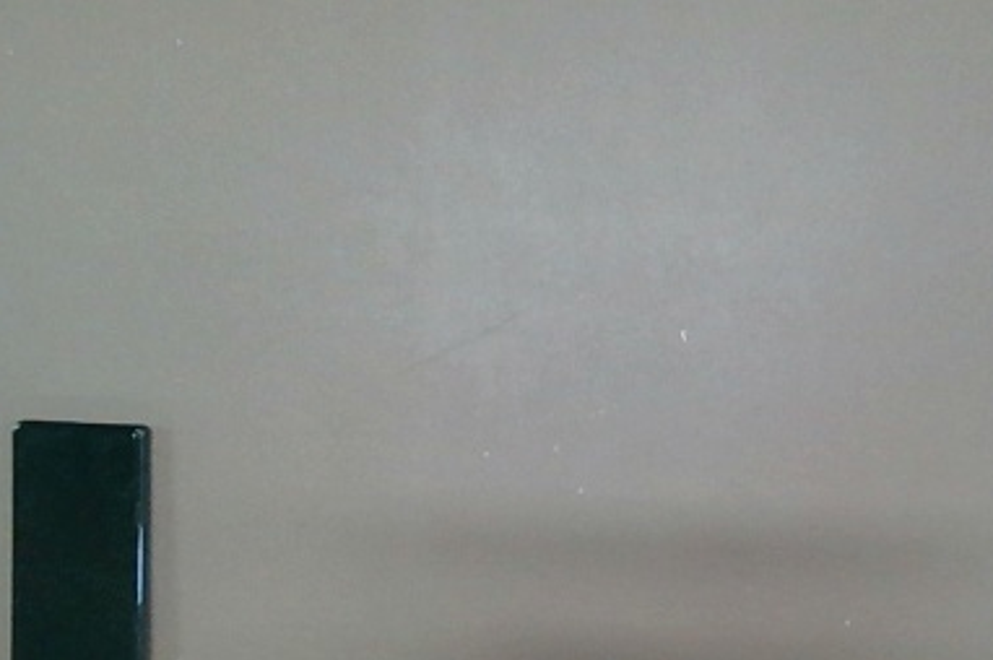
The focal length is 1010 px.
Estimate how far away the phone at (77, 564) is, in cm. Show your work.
Physical size ≈ 7.5 cm
Edges: (15, 564), (147, 565)
Size in the image = √((147 - 15)² + (565 - 564)²) = 132 px
Distance from the camera = focal length × physical size / size in the image = 1010 × 7.5 / 132 = 57.4 cm
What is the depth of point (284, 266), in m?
0.540
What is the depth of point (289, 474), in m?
0.551
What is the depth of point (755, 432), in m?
0.545
